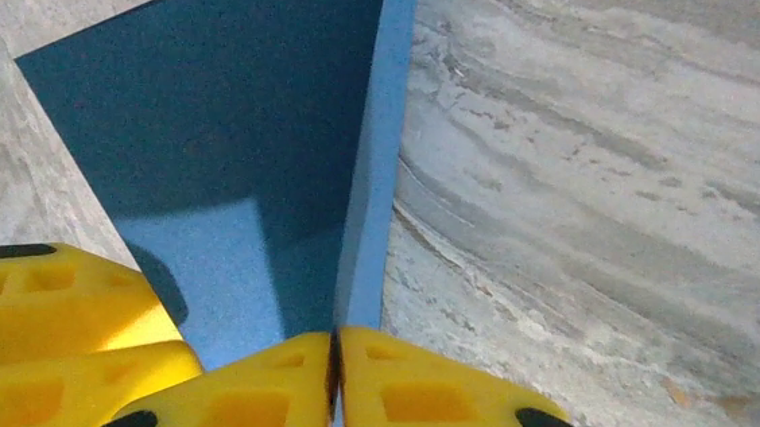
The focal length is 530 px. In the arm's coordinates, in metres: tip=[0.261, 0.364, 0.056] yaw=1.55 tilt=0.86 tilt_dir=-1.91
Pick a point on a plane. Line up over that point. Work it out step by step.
Plane: pixel (248, 101)
Spot straight below the gripper: (458, 288)
Error right in the image: about -0.030 m
Error up in the image: about 0.042 m
Image right, in the arm's axes = (cos(yaw), sin(yaw)) = (cos(1.55), sin(1.55)) = (0.021, 1.000)
Image up, in the arm's axes = (-sin(yaw), cos(yaw)) = (-1.000, 0.021)
Move = error right * image right + error up * image up = -0.030 * (0.021, 1.000) + 0.042 * (-1.000, 0.021) = (-0.043, -0.029) m
Target = tip + move = (0.261, 0.364) + (-0.043, -0.029) = (0.218, 0.335) m
Distance to move = sqrt((-0.043)^2 + (-0.029)^2) = 0.052 m
Lined up before the move (within 0.02 m)? 0.052 >= 0.02, so no
